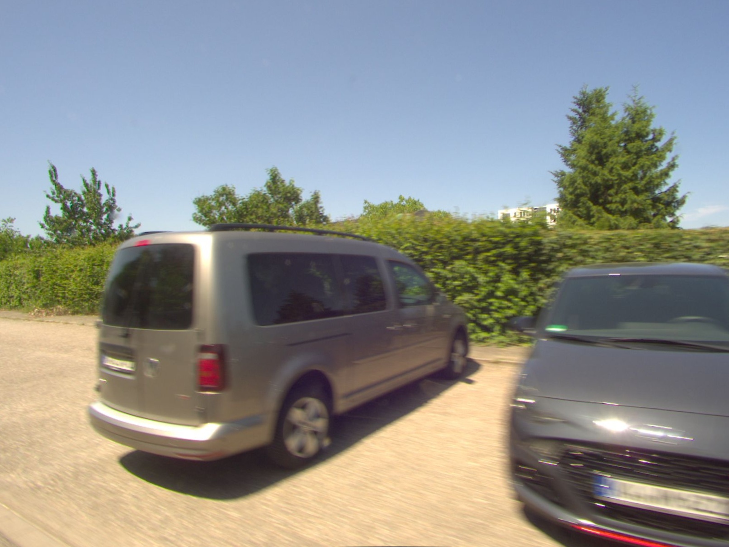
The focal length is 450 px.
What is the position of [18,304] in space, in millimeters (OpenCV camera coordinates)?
(-15529, 1365, 21122)

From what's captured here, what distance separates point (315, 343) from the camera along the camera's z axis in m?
3.58

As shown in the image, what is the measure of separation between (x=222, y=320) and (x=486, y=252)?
6.50 m

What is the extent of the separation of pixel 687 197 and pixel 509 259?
61.5 ft

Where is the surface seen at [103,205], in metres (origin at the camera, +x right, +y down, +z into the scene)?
(-12.99, -3.25, 23.29)

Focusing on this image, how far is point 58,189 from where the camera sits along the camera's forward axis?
2318 cm

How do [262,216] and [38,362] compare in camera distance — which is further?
[262,216]

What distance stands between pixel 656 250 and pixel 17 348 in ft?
42.7

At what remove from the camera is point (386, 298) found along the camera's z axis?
4632mm

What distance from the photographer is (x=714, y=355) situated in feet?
8.00

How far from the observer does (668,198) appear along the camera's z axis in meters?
21.4

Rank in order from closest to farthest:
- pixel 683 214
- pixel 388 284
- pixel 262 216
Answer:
pixel 388 284 → pixel 262 216 → pixel 683 214

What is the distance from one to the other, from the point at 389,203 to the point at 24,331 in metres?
30.8

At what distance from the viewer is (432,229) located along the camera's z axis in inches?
359

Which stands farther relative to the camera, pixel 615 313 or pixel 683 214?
pixel 683 214

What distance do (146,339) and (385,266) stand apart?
2.33 meters

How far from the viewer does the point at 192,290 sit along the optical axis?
9.94 feet

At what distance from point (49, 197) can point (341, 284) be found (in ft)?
79.4

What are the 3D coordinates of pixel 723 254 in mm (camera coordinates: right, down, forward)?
(5485, -284, 6511)

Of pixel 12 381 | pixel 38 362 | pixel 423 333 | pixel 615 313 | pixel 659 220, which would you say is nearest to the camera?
pixel 615 313

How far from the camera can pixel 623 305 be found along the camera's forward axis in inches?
182

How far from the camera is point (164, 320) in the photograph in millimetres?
3249

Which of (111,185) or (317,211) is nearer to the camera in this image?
(317,211)
